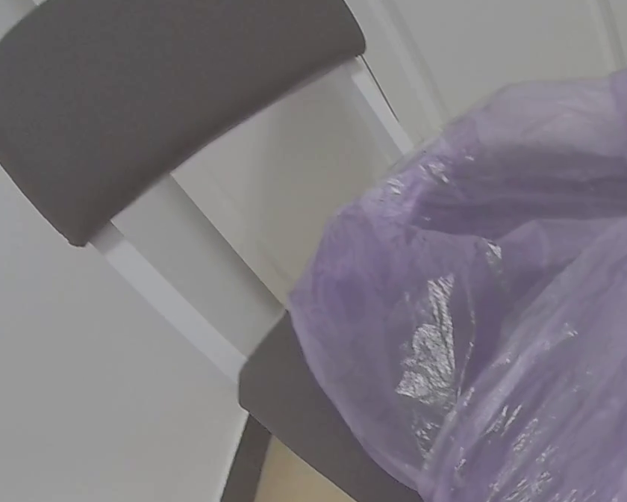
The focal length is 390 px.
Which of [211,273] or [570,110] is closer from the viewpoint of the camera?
[570,110]

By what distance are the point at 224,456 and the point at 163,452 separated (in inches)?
6.03

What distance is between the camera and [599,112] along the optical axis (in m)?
0.225

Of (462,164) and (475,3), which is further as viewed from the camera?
(475,3)

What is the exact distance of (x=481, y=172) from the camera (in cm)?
28.1

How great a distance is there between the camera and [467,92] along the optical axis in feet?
1.781

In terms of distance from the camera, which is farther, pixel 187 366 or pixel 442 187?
pixel 187 366

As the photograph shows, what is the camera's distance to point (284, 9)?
396 millimetres

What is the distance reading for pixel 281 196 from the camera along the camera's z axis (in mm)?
710

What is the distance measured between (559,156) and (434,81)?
1.208ft

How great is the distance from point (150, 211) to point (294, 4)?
0.485 meters

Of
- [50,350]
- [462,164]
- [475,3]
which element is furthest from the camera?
[50,350]

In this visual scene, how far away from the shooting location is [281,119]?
24.88 inches

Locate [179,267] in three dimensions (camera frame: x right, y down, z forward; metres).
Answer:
(-0.278, 0.026, 0.807)

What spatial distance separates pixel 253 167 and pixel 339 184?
5.97 inches

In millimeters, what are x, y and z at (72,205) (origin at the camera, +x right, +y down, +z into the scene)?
(-188, -42, 291)

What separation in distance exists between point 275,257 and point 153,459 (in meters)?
0.466

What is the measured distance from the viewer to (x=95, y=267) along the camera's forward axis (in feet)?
2.472

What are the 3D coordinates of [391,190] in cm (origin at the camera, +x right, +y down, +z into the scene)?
(6.3, -5.1, 32.1)

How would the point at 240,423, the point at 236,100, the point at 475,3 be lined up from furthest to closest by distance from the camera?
the point at 240,423 → the point at 475,3 → the point at 236,100

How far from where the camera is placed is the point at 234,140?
66.9 cm

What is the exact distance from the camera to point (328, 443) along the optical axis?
0.683ft

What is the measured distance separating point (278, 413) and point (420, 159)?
236 millimetres
